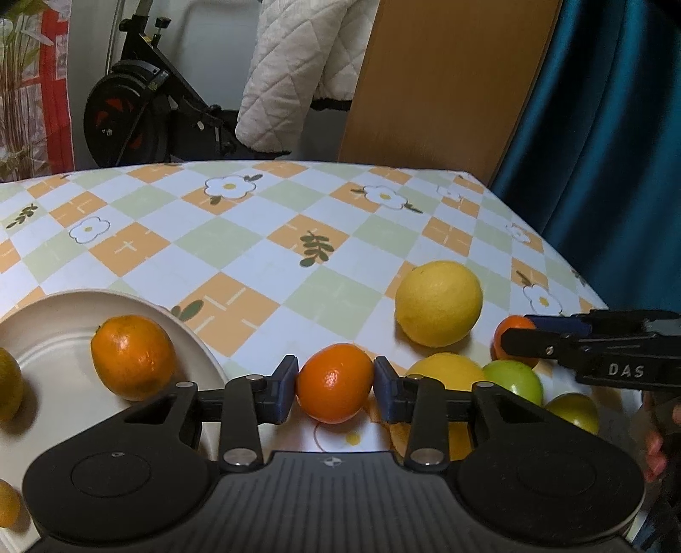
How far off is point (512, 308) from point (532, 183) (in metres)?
0.384

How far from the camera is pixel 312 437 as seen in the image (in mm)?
157

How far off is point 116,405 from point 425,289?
191 mm

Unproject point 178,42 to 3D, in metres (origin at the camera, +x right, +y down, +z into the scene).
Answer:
(-0.630, -1.003, 0.882)

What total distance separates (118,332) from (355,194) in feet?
0.982

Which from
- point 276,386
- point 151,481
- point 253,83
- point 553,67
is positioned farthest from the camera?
point 253,83

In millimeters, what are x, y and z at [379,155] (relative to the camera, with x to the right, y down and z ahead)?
(90, -262, 581)

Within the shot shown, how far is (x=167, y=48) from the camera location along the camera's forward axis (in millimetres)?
888

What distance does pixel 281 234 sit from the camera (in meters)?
0.275

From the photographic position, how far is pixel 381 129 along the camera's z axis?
0.544m

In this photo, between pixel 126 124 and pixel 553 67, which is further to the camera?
pixel 126 124

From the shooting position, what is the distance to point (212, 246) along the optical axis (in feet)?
0.804

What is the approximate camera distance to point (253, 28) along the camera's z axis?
858mm

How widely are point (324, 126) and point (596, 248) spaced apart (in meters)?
0.863

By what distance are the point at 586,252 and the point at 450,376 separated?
50.5 centimetres

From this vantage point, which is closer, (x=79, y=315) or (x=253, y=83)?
(x=79, y=315)

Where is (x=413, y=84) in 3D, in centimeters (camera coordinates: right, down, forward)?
(14.4, -36.7, 47.2)

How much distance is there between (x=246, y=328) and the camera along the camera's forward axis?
19.8 centimetres

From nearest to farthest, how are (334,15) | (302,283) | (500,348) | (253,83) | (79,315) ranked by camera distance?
(79,315), (500,348), (302,283), (334,15), (253,83)

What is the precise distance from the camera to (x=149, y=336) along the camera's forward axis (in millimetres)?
130

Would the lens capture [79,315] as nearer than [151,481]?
No

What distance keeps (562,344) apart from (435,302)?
8.7cm

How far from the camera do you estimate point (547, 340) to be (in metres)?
0.164
